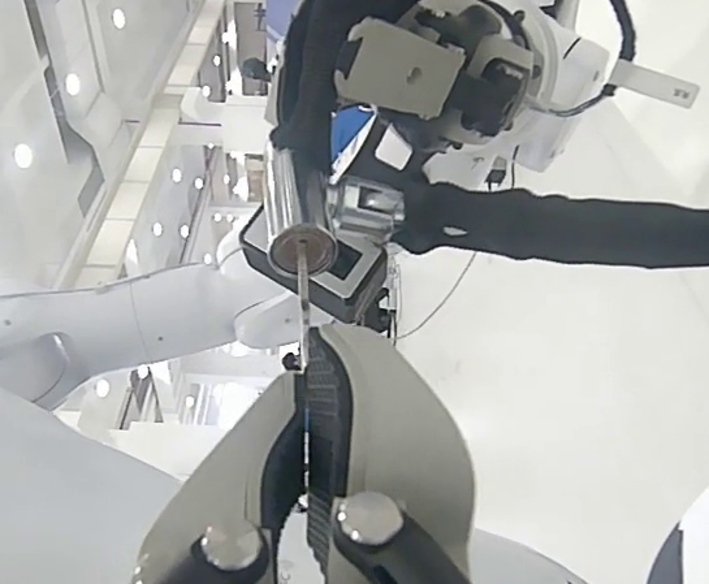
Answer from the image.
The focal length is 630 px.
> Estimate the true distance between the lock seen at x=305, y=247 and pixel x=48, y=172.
About 581.3 cm.
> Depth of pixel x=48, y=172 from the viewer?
About 525.4 cm.
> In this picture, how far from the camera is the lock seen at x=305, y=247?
About 16.6 cm.
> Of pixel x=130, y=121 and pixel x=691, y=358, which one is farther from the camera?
Pixel x=130, y=121.
